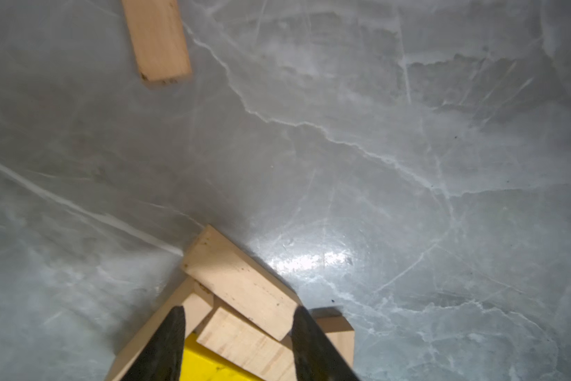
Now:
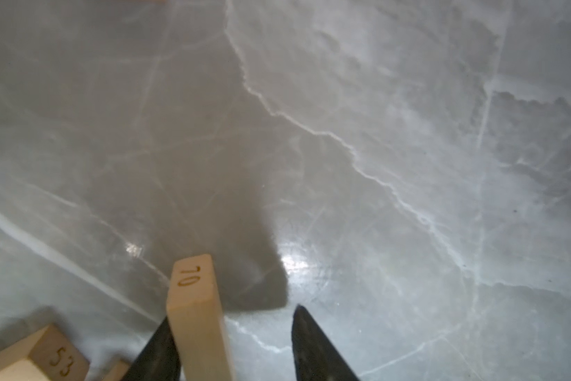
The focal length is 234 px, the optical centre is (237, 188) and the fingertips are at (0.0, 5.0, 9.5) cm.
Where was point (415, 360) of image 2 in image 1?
[420, 268]
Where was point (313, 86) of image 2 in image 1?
[287, 98]
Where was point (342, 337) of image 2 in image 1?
[356, 260]
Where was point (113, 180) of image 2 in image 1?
[183, 186]
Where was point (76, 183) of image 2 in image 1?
[162, 193]
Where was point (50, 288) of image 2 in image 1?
[157, 264]
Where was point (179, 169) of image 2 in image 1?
[218, 169]
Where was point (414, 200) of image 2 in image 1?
[376, 149]
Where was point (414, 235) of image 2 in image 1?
[385, 173]
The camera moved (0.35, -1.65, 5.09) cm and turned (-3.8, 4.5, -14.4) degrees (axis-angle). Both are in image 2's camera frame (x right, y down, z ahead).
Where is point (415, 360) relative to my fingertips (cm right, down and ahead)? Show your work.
Same point in image 1: (420, 268)
Lens distortion: small
Without the rotation = (420, 268) rotated by (3.8, -4.5, 14.4) degrees = (367, 285)
Shift in y = 285 - 360 = -75 px
Pixels from centre = 285 - 188 = 97 px
Depth = (focal length × move down - pixels from centre × move ahead) / shift = (234 × (-1.65) - 97 × 5.09) / (-75) = (-386.1 - 493.73) / (-75) = -879.83 / (-75) = 11.7 cm
Right of the camera ≈ 8.9 cm
Down from the camera ≈ 8.0 cm
From the fingertips = (right, down, depth) - fingertips = (8.9, 8.0, 11.7) - (0.0, 5.0, 9.5) = (8.9, 3.0, 2.2) cm
Is that point where the fingertips would close? no
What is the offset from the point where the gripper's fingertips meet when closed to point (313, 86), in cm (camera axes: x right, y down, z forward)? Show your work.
Same point in image 1: (287, 98)
Lens distortion: small, but non-square pixels can throw off triangulation
Depth ≈ 8.2 cm
Right of the camera ≈ 2.7 cm
Down from the camera ≈ -3.4 cm
From the fingertips = (right, down, depth) - fingertips = (2.7, -3.4, 8.2) - (0.0, 5.0, 9.5) = (2.7, -8.4, -1.3) cm
Is that point where the fingertips would close? no
